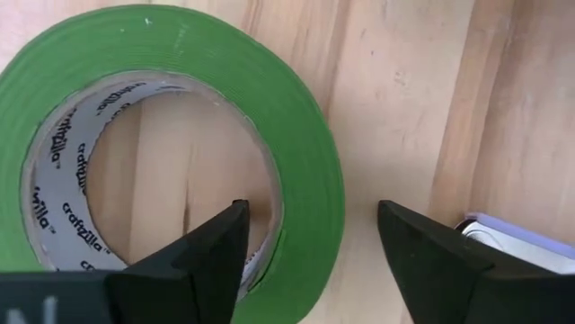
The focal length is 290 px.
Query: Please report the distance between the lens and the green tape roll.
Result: 8.1 cm
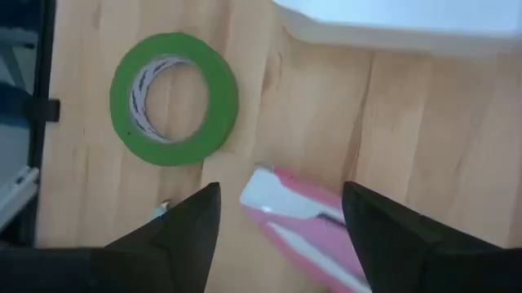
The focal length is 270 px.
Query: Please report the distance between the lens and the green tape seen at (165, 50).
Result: 23.5 cm
